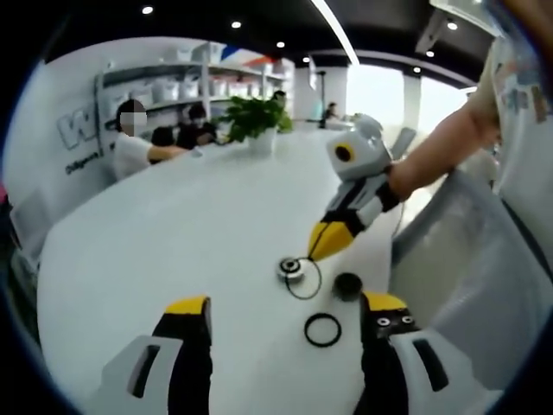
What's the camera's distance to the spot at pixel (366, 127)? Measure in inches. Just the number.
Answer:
7.7
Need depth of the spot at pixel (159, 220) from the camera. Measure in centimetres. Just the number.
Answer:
38.9
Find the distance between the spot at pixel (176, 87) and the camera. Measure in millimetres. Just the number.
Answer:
1530
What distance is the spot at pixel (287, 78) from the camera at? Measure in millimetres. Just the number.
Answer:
3711
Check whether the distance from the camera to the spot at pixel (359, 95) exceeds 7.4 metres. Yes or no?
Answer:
No.
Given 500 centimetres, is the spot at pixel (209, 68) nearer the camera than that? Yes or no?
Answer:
Yes.
